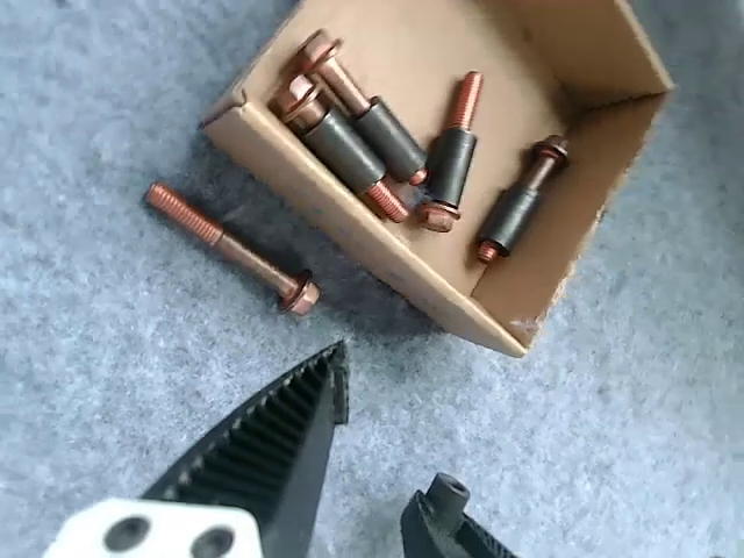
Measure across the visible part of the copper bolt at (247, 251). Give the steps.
Physical size ≈ 7.3 cm
Opposite edges: (156, 182), (314, 302)
Size in the image = √((314 - 156)² + (302 - 182)²) = 198 px
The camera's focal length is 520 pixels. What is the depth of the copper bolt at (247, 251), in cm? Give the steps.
Depth = focal length × physical size / size in the image = 520 × 7.3 / 198 = 19.2 cm
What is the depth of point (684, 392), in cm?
36.7
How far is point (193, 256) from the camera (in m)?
0.200
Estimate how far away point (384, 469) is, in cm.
25.1
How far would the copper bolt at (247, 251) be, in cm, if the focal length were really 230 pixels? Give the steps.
Depth = focal length × physical size / size in the image = 230 × 7.3 / 198 = 8.5 cm
